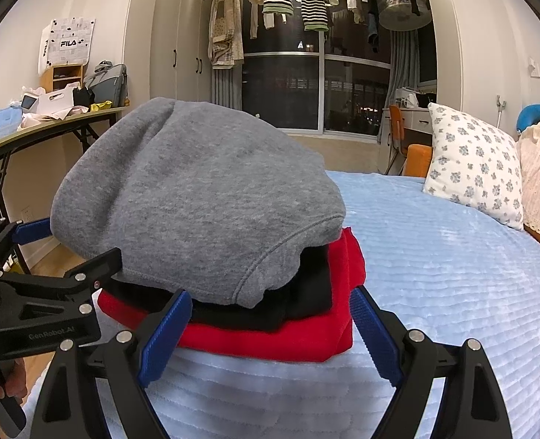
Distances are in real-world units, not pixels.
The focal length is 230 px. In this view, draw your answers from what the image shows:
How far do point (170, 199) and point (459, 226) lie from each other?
604mm

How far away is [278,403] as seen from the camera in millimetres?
158

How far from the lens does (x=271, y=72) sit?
2124 mm

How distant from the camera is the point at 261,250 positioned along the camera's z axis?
142 millimetres

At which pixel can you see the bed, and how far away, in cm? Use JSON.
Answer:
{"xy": [456, 277], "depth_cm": 28.1}

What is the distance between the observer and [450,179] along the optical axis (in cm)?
53.1

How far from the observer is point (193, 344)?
0.649 feet

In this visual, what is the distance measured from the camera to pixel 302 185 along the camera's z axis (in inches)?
6.56

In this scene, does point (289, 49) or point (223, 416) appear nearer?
point (223, 416)

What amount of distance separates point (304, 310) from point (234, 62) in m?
2.152

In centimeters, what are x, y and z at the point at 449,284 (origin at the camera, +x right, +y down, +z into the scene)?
(28.5, 10.1, 27.0)

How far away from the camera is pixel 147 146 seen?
0.181 m

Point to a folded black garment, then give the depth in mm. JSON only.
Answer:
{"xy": [301, 299], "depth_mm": 187}

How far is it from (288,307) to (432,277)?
0.866 feet

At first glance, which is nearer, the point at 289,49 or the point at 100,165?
the point at 100,165

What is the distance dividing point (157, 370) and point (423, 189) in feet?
2.532

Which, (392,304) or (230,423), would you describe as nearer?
(230,423)

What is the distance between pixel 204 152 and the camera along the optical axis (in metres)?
0.193

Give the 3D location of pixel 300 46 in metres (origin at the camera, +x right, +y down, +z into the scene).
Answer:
(0.312, -1.858, 1.928)
